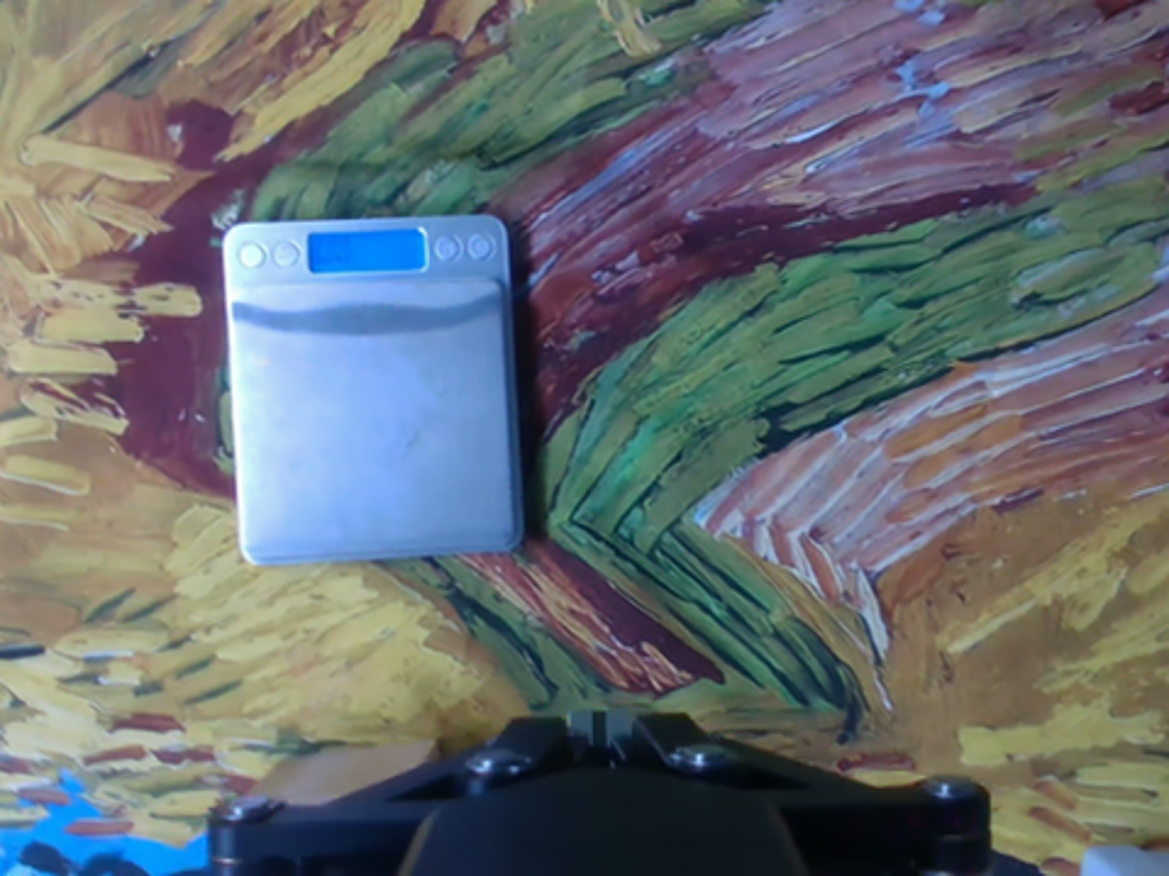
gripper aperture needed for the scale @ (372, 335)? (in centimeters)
10.0 centimeters

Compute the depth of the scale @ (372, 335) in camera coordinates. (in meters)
0.395 meters

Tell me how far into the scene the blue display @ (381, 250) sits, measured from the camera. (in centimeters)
39.8 centimeters

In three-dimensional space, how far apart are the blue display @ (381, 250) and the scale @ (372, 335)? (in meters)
0.031 meters

